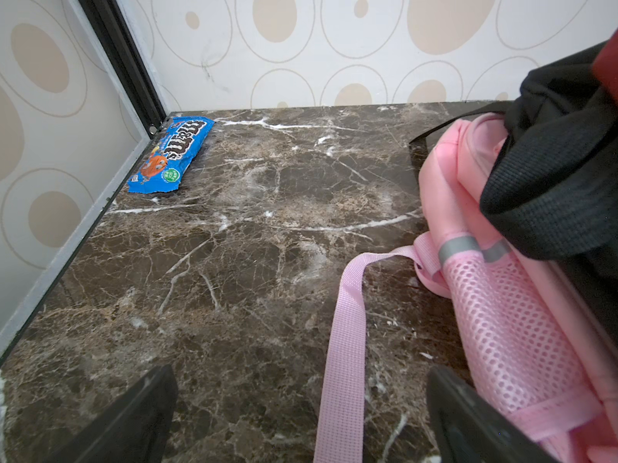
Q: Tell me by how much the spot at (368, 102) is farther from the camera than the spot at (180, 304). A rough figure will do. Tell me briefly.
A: Around 9 in deeper.
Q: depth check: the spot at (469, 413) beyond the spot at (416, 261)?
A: no
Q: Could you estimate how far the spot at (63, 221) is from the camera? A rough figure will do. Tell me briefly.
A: Maybe 11 in.
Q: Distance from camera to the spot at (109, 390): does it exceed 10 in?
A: no
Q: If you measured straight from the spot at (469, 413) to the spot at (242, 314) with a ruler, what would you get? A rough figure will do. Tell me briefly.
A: That's roughly 6 in.
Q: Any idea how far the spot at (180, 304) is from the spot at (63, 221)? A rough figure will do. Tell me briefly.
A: I get 8 in.
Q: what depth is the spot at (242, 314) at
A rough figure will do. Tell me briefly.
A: About 7 in from the camera.
